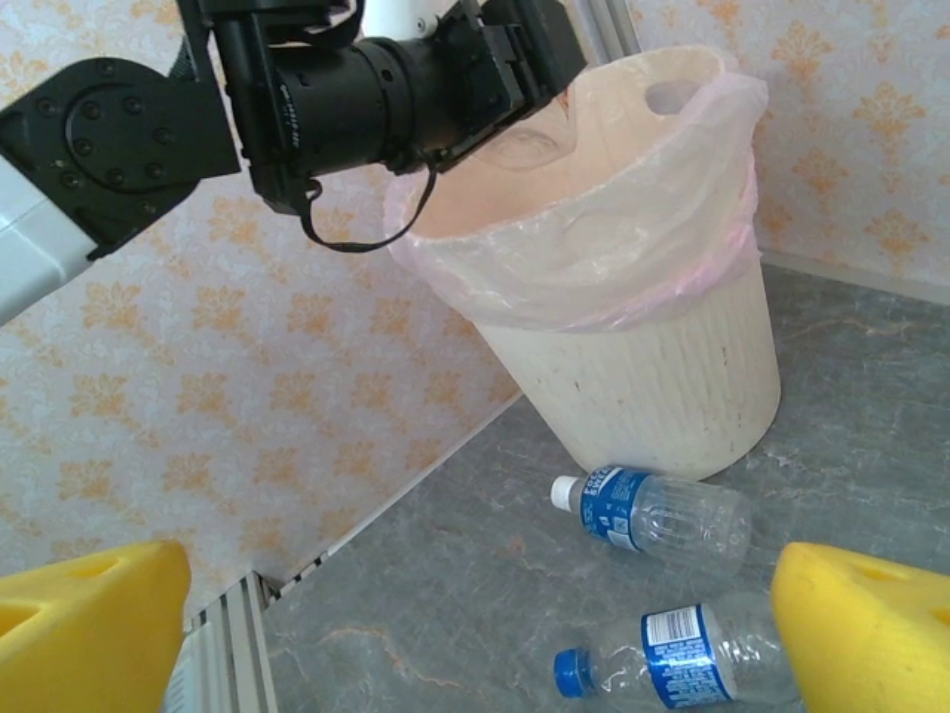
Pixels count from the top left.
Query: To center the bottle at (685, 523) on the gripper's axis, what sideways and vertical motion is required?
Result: To line the gripper up with the bottle at (685, 523) in its own frame, it should move 0.149 metres right and 0.226 metres down.
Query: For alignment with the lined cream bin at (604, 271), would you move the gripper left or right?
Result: Should be right.
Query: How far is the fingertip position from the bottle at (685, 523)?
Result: 0.374 metres from the fingertips.
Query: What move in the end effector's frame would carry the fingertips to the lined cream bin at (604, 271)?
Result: It's 0.075 metres right, 0.039 metres down and 0.273 metres forward.
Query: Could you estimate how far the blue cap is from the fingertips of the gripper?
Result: It measures 0.364 metres.
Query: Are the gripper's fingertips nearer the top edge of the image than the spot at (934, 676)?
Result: Yes.
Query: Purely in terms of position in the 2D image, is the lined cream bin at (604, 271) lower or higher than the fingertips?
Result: In the 2D image, the lined cream bin at (604, 271) appears higher than the fingertips.
